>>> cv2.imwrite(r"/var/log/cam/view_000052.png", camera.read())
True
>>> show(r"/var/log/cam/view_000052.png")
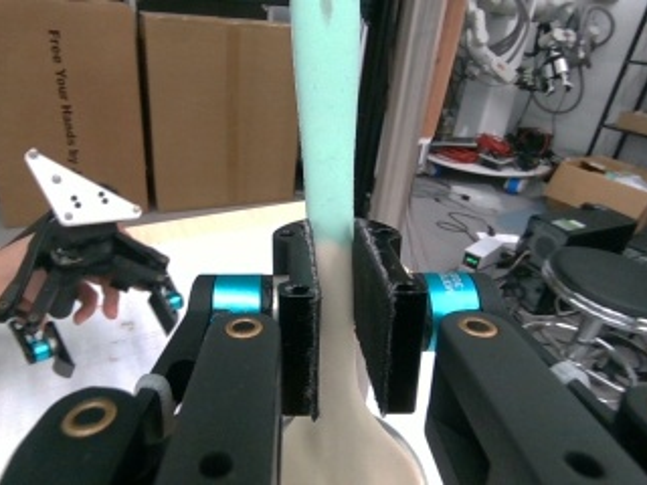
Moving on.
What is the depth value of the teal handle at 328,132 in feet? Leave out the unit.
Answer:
0.3
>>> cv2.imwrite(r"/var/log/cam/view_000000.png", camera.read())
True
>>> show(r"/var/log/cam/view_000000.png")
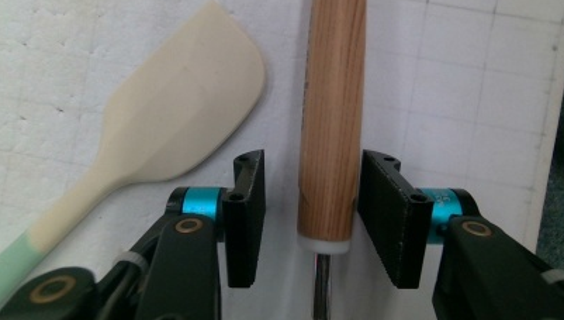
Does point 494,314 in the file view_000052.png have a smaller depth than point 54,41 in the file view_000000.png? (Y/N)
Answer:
Y.
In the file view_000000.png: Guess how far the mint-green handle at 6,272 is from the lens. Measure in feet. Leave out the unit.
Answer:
0.4
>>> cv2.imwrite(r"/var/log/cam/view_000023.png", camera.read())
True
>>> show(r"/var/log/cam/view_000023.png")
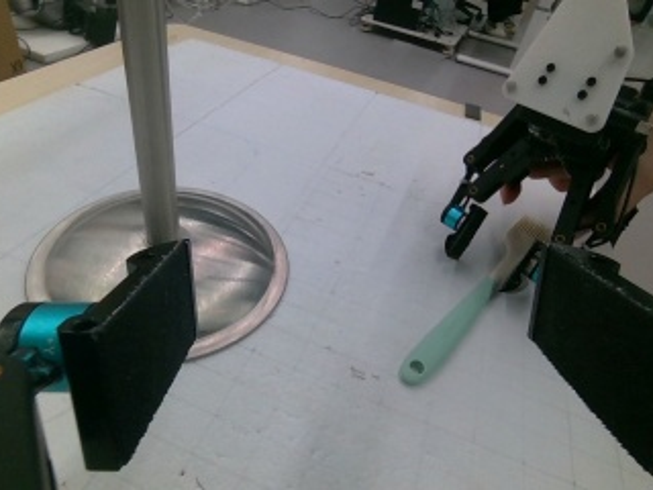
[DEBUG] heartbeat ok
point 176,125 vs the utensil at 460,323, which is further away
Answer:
point 176,125
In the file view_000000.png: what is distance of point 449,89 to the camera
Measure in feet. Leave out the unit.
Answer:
0.4
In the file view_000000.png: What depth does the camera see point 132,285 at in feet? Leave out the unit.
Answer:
0.2
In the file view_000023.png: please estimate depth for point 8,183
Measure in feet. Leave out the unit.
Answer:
1.0
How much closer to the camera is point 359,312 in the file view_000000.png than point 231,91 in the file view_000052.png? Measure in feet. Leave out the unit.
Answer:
6.3
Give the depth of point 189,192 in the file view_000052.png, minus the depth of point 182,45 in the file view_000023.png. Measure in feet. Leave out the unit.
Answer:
5.4
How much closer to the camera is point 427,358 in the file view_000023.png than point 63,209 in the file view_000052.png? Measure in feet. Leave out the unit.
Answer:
0.2
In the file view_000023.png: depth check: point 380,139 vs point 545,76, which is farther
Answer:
point 380,139
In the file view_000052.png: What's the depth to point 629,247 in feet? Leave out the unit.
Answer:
5.4
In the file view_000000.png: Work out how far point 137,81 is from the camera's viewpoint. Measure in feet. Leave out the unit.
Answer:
0.4
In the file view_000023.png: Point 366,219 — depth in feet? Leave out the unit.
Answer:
1.1
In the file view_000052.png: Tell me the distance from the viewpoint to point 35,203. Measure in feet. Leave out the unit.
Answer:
6.0
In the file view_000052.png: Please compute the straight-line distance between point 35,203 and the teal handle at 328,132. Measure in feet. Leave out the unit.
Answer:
7.0
